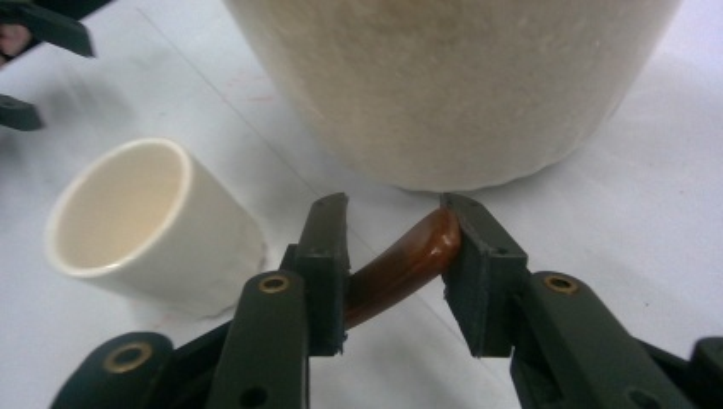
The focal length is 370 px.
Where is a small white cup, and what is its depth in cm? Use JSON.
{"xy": [154, 236], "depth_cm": 12.8}
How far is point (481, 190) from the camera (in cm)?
18.1
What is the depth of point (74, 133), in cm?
30.2
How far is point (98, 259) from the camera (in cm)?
14.9
